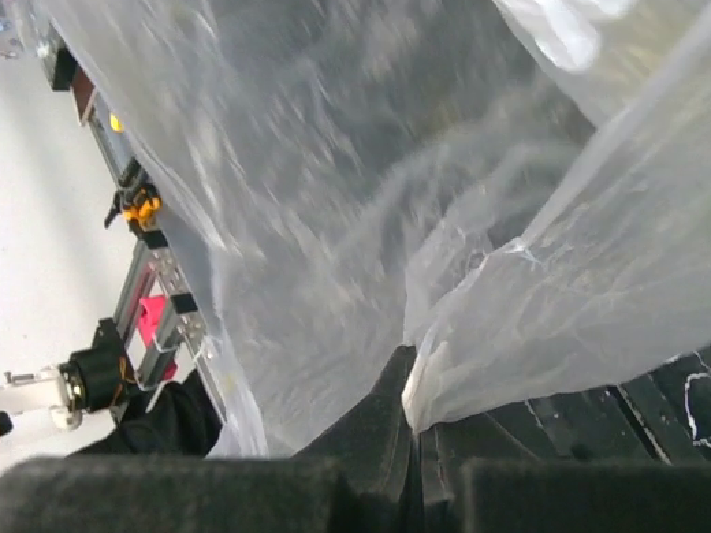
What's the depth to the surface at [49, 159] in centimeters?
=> Roughly 241.7 cm.
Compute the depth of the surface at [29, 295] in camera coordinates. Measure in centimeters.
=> Roughly 221.4 cm.
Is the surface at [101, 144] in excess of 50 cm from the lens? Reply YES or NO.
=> YES.
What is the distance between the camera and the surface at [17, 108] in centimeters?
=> Roughly 245.7 cm.
